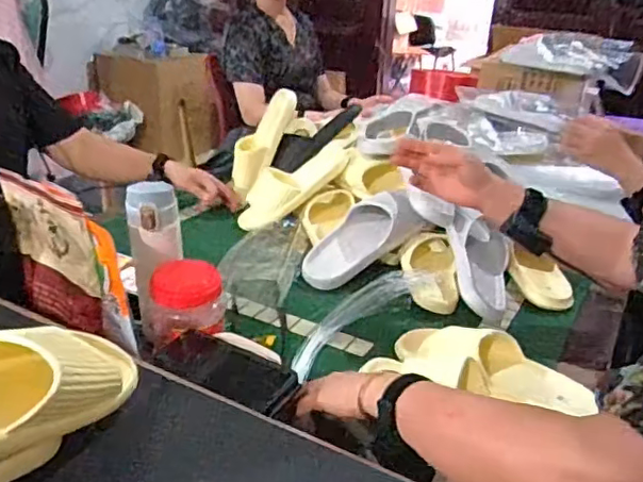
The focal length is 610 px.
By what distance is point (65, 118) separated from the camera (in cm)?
138.5

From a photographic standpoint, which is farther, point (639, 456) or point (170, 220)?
point (170, 220)

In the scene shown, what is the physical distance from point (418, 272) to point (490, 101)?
0.970 meters

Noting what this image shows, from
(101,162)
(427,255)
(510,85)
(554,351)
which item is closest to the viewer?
(554,351)

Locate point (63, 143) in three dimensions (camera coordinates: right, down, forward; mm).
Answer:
(-580, -218, 1394)

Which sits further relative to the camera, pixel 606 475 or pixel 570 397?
pixel 570 397

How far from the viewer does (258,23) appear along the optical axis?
2.150 metres

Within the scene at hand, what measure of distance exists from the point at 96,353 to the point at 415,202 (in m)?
0.618

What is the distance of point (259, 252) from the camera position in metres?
1.052

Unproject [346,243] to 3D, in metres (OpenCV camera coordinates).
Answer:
(0.044, 0.005, 1.068)

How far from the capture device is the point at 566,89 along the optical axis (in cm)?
181.8

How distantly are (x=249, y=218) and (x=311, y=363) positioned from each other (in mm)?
479

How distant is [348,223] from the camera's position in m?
1.115

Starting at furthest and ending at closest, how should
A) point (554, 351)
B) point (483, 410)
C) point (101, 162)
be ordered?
point (101, 162), point (554, 351), point (483, 410)

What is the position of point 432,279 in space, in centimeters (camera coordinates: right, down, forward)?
(18.1, 6.3, 98.2)

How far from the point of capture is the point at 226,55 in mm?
2095

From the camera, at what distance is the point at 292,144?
1.339m

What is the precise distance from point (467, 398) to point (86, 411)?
32.1 centimetres

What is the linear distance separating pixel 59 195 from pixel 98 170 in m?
0.805

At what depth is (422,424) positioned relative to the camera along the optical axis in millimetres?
536

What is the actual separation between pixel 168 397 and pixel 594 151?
973 mm

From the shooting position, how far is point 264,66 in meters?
2.133

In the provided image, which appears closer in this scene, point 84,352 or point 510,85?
point 84,352
